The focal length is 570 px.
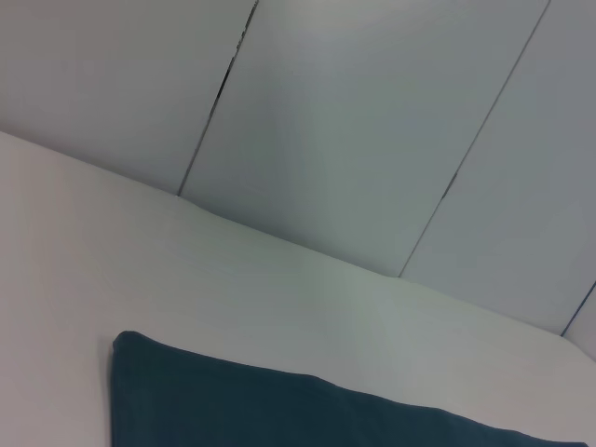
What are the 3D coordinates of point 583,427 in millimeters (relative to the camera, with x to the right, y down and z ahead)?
(360, 249, 708)

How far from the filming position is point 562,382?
0.836 m

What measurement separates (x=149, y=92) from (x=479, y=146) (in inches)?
20.36

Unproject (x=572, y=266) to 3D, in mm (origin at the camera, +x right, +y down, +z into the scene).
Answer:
(512, 72, 1048)

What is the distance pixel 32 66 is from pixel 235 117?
0.270 meters

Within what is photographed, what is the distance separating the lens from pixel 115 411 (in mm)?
364

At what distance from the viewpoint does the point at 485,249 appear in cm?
99.1

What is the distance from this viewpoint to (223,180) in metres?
0.851

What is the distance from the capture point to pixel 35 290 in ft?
1.481

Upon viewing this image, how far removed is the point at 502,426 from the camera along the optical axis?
0.602 metres

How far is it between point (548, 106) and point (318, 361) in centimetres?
62.2

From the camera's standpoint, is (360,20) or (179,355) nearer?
(179,355)

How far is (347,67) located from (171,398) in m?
0.581

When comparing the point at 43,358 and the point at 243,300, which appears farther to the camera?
the point at 243,300

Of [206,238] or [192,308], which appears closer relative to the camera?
[192,308]

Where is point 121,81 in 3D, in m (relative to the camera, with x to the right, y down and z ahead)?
(-0.230, -0.197, 0.771)

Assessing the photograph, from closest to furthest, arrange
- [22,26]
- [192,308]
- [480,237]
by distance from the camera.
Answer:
1. [192,308]
2. [22,26]
3. [480,237]

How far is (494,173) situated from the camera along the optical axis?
0.942 meters

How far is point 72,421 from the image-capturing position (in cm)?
34.3

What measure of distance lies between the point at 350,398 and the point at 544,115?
637mm

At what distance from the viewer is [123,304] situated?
48.9 centimetres

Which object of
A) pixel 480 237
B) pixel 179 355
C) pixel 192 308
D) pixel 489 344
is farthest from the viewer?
pixel 480 237

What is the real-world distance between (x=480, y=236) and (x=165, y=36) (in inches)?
23.65
